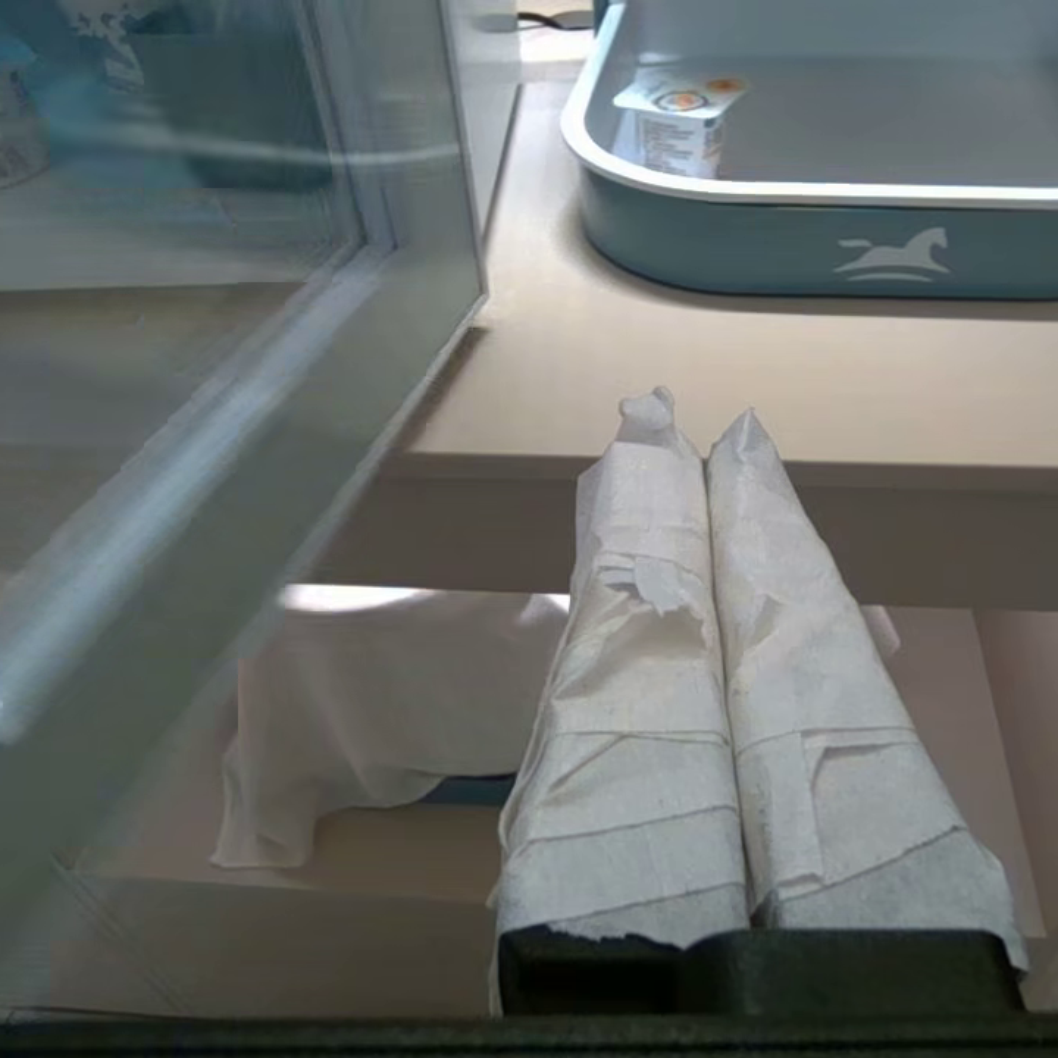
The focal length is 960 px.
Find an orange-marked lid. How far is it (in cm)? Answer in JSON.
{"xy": [679, 125], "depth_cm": 51.1}
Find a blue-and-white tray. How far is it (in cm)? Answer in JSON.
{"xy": [892, 249], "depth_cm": 46.8}
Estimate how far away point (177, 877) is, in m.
0.801
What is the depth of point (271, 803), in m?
0.793
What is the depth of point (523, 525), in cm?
44.3
